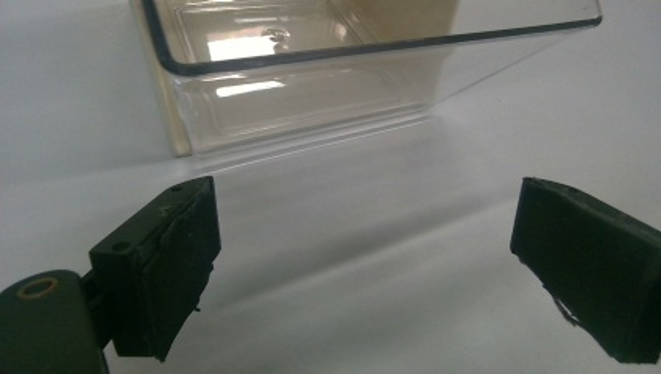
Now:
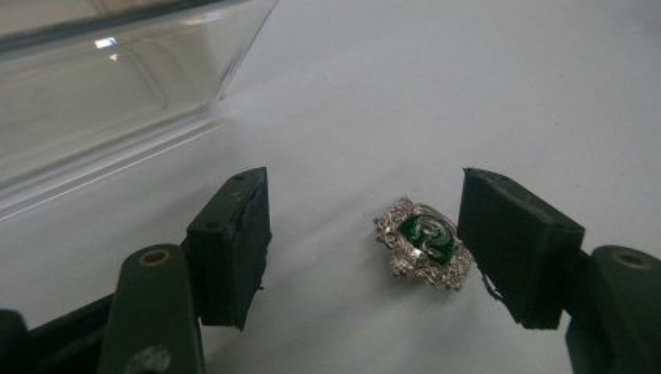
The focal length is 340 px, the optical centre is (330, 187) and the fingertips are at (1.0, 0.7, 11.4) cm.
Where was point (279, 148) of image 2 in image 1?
[475, 143]
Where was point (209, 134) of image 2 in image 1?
[424, 124]
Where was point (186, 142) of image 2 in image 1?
[407, 126]
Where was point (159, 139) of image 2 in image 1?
[389, 121]
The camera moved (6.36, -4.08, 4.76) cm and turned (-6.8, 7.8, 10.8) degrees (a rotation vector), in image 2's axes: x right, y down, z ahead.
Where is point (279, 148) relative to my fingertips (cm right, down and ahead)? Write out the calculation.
Match in image 1: (475, 143)
Lens distortion: small
With the camera's turn undone = (475, 143) rotated by (6.8, -7.8, -10.8) degrees = (412, 82)
Parallax in x = 412 - 279 = 133 px
Pixels from centre = 412 - 330 = 82 px
Depth = (focal length · move right - pixels from centre · move ahead) / parallax = (340 · 6.36 - 82 · 4.76) / 133 = (2162.4 - 390.32) / 133 = 1772.08 / 133 = 13.3 cm
Right of the camera = (x - centre x) · depth / focal length = (279 - 330) · 13.3 / 340 = -2.0 cm
Down from the camera = (y - centre y) · depth / focal length = (148 - 187) · 13.3 / 340 = -1.5 cm
Offset = (right, down, depth) - fingertips = (-2.0, -1.5, 13.3) - (1.0, 0.7, 11.4) = (-3.0, -2.2, 1.9) cm
Between the fingers? no
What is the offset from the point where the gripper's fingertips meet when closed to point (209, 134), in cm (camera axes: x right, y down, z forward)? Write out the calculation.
Match in image 1: (424, 124)
Lens distortion: small
With the camera's turn undone = (424, 124) rotated by (6.8, -7.8, -10.8) degrees = (361, 71)
Parallax in x = 361 - 209 = 152 px
Pixels from centre = 361 - 330 = 31 px
Depth = (focal length · move right - pixels from centre · move ahead) / parallax = (340 · 6.36 - 31 · 4.76) / 152 = (2162.4 - 147.56) / 152 = 2014.84 / 152 = 13.3 cm
Right of the camera = (x - centre x) · depth / focal length = (209 - 330) · 13.3 / 340 = -4.7 cm
Down from the camera = (y - centre y) · depth / focal length = (134 - 187) · 13.3 / 340 = -2.1 cm
Offset = (right, down, depth) - fingertips = (-4.7, -2.1, 13.3) - (1.0, 0.7, 11.4) = (-5.7, -2.8, 1.9) cm
Between the fingers? no
